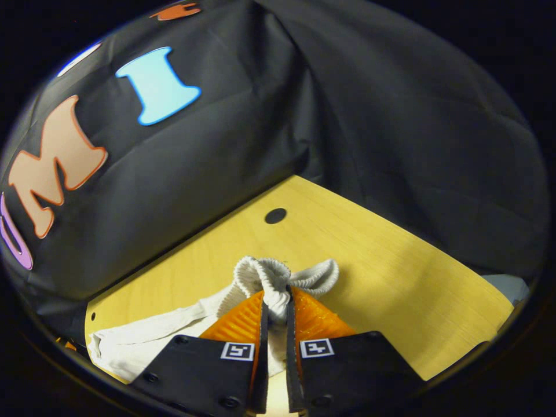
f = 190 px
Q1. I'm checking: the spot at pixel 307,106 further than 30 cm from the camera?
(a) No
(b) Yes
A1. (b)

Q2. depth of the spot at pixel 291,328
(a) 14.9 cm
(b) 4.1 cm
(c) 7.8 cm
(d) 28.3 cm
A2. (c)

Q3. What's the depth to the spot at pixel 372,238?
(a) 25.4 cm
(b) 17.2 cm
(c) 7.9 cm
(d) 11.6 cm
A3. (a)

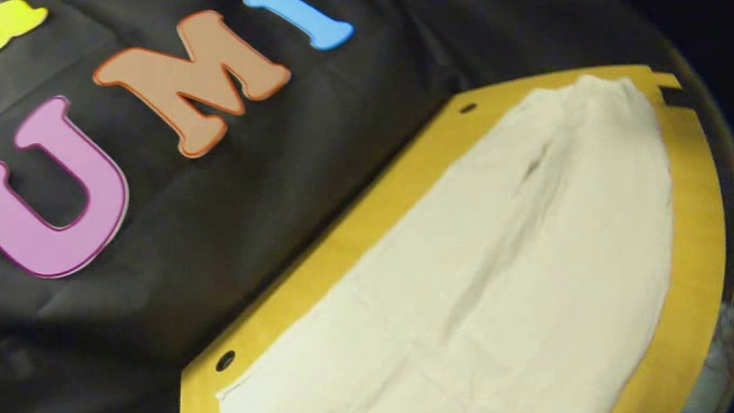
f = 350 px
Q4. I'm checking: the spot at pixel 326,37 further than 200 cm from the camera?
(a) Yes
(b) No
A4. (b)

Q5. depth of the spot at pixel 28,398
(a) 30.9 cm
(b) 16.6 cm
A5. (a)

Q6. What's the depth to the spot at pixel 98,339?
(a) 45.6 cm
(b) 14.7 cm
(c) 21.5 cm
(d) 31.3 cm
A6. (a)

